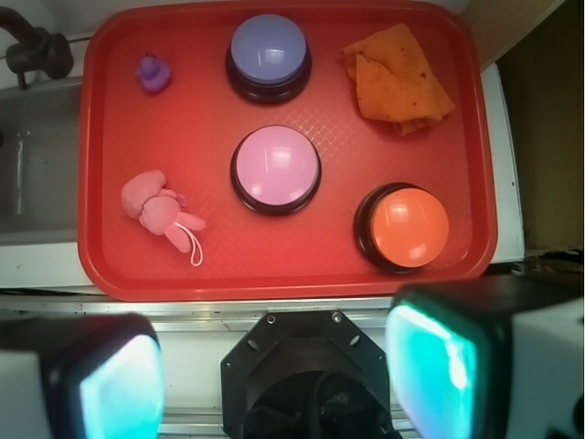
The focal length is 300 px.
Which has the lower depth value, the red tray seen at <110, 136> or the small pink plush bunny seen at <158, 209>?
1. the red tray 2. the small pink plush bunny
2
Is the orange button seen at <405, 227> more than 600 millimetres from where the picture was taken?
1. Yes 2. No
2
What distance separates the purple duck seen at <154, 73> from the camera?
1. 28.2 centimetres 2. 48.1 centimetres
1
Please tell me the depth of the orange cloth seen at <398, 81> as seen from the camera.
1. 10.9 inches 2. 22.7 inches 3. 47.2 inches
1
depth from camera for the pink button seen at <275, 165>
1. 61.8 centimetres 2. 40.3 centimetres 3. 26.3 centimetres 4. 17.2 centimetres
3
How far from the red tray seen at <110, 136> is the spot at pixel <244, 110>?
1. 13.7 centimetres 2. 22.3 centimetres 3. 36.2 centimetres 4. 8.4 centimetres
1
